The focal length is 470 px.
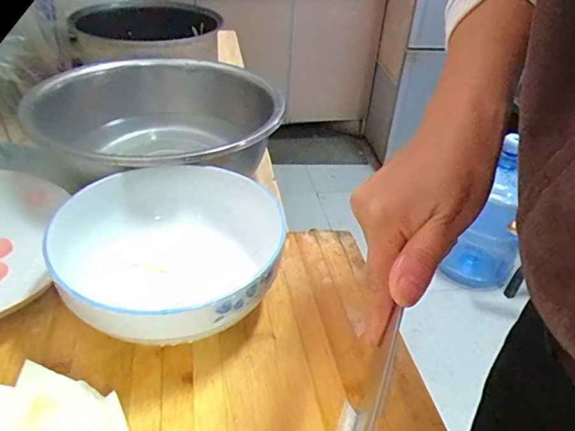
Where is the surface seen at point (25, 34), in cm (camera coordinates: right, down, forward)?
(-34.2, -23.6, 60.8)

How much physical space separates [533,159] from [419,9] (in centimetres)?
164.1

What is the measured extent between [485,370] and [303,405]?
0.26 meters

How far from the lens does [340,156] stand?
2.07 m

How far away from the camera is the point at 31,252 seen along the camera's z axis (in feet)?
1.42

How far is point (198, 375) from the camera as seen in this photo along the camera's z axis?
34.0cm

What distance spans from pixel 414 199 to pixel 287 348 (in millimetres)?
182

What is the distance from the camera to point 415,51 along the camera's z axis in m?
1.70

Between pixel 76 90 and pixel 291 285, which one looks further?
pixel 76 90

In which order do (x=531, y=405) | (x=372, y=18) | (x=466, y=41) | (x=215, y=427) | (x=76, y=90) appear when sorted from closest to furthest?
1. (x=466, y=41)
2. (x=215, y=427)
3. (x=531, y=405)
4. (x=76, y=90)
5. (x=372, y=18)

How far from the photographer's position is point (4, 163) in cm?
54.7

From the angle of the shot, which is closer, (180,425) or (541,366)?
(180,425)

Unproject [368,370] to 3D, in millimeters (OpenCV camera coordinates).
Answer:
(61, 116, 349)

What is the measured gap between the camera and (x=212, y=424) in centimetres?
31.3

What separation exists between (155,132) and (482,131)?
46.5 cm

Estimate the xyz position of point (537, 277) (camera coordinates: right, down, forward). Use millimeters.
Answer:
(92, 23, 171)

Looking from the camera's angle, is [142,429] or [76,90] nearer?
[142,429]

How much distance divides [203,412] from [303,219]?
151.7 centimetres

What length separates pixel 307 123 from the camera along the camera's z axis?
206.1 centimetres

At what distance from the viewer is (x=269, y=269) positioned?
33.8 cm

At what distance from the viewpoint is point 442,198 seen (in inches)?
9.38

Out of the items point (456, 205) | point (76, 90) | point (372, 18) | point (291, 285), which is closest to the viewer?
point (456, 205)

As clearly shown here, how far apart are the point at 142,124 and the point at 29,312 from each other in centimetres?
33.6
